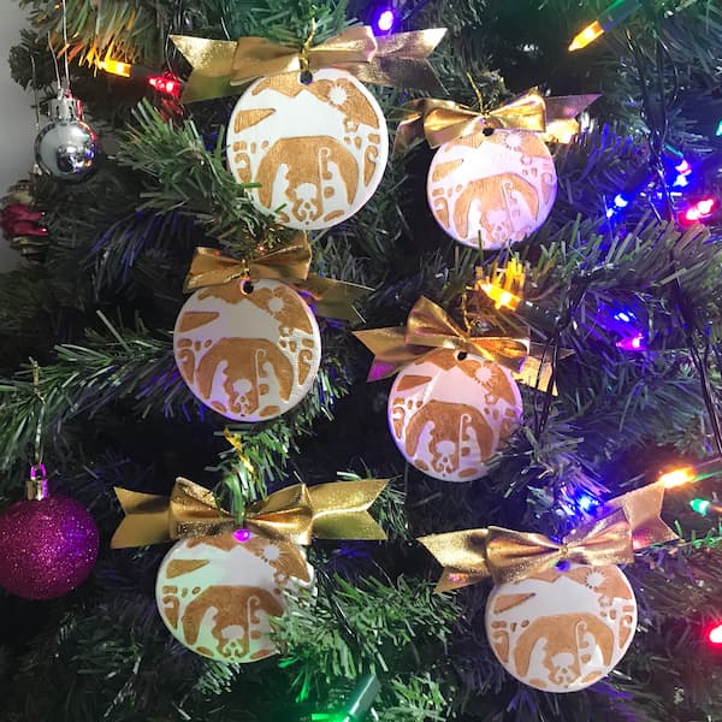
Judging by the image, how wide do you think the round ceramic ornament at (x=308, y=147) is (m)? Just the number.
0.067
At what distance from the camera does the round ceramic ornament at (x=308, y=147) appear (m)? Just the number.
0.472
